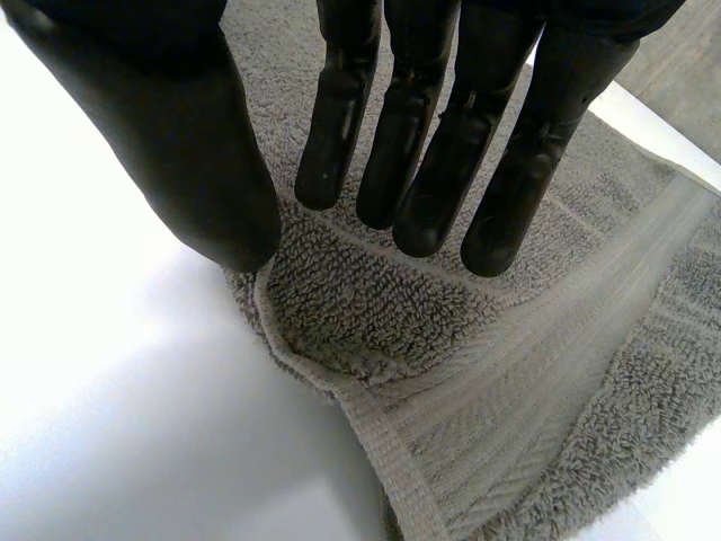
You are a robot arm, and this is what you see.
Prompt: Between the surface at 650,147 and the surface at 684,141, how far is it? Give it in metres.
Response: Somewhere around 0.095m.

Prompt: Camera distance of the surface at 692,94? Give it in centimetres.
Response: Roughly 54.3cm from the viewpoint.

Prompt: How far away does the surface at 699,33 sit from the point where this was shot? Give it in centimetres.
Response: 52.8cm from the camera.

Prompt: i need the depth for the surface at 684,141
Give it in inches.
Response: Roughly 21.4in.

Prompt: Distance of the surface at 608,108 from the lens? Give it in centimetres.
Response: Roughly 52.5cm.

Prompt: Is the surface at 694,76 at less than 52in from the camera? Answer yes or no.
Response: yes

